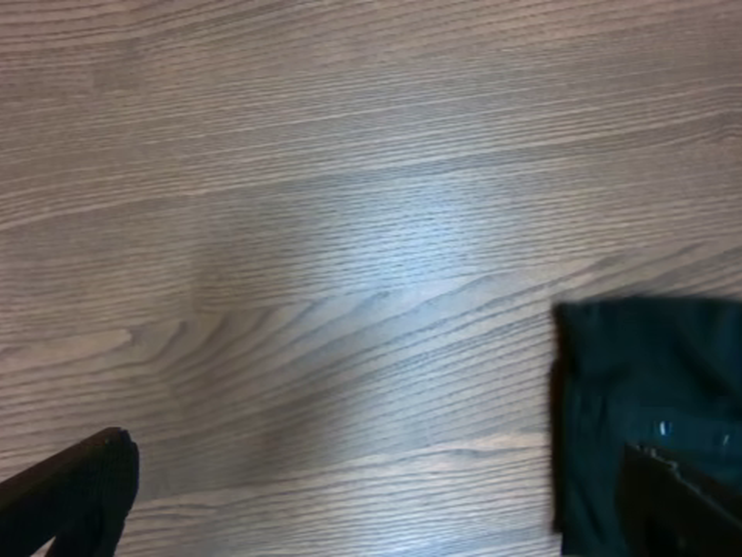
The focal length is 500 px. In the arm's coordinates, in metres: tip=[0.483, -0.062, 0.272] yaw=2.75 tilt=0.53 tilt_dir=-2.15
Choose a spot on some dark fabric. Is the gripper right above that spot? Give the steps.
Dark fabric: at (691, 370)
Going straight down, the gripper lands at: (335, 349)
Offset right in the image ≈ 0.276 m
Offset up in the image ≈ -0.016 m
Image right, in the arm's axes = (cos(yaw), sin(yaw)) = (cos(2.75), sin(2.75)) = (-0.924, 0.382)
Image up, in the arm's axes = (-sin(yaw), cos(yaw)) = (-0.382, -0.924)
Move = offset right * image right + offset up * image up = 0.276 * (-0.924, 0.382) + (-0.016) * (-0.382, -0.924) = (-0.249, 0.120) m
New position = tip + move = (0.483, -0.062) + (-0.249, 0.120) = (0.234, 0.058) m
Distance to move = sqrt((-0.249)^2 + 0.120^2) = 0.276 m
Lined up (within 0.02 m)? 0.276 >= 0.02, so no
